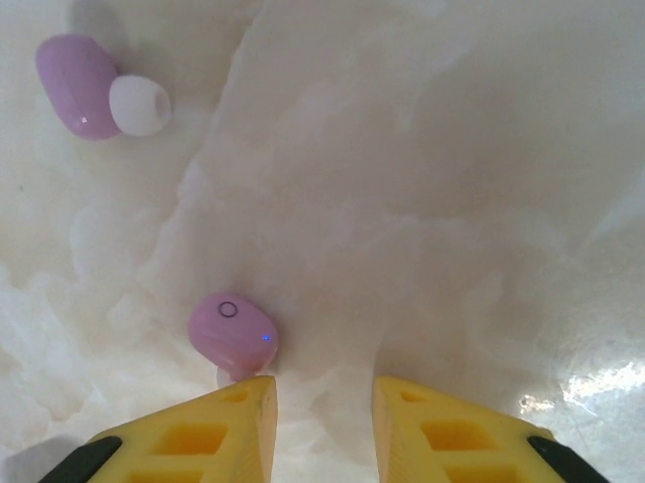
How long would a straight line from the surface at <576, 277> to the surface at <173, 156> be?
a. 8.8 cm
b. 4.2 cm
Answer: a.
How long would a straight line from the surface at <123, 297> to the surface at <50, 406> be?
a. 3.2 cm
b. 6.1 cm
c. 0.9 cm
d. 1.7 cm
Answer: b.
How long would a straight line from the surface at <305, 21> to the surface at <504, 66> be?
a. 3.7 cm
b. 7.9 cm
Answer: a.
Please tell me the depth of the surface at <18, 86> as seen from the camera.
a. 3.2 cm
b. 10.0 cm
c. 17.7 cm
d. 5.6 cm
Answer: b.
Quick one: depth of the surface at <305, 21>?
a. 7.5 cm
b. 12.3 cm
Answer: a.
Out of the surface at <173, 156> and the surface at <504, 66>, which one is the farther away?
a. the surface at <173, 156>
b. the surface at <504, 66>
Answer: a.
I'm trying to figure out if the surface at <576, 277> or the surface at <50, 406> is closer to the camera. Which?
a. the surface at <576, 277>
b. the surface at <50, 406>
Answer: a.
